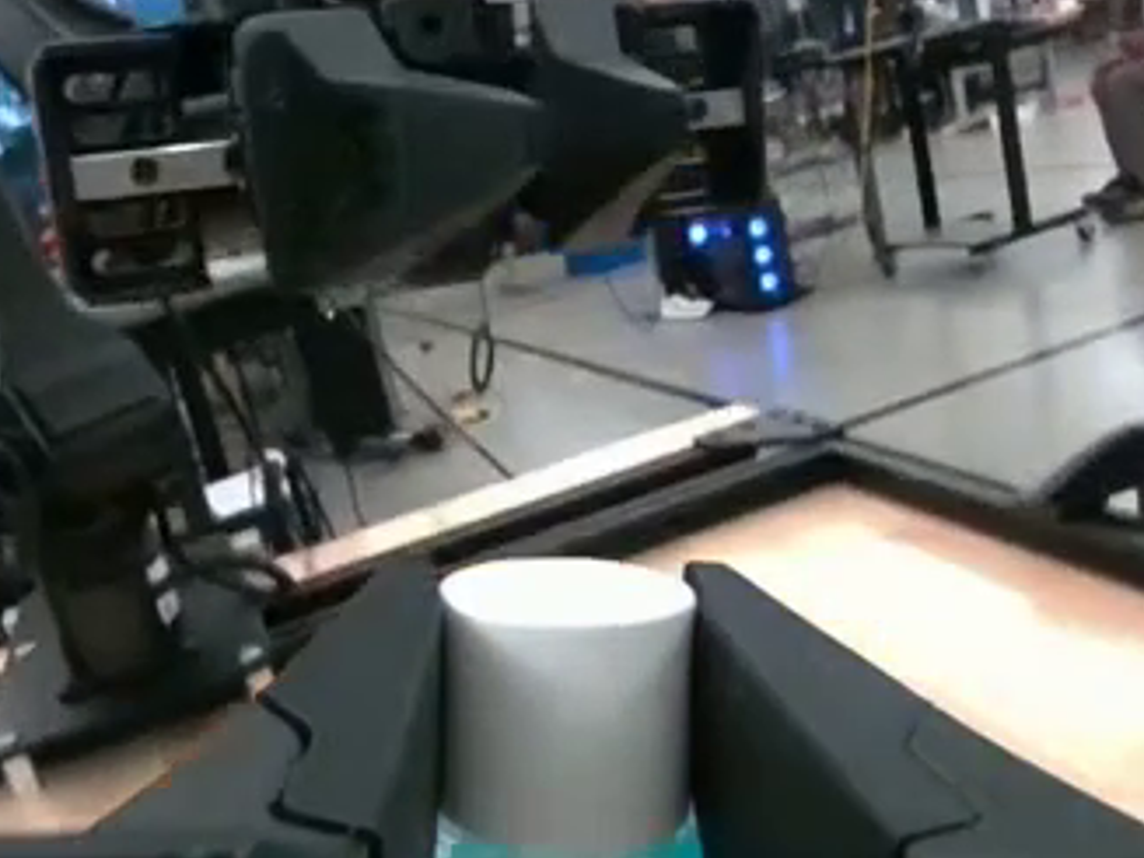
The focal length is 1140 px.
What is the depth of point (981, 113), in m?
5.078
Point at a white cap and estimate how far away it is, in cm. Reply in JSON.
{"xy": [572, 625], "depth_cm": 8.9}
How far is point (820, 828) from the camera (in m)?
0.068
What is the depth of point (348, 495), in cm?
380.1
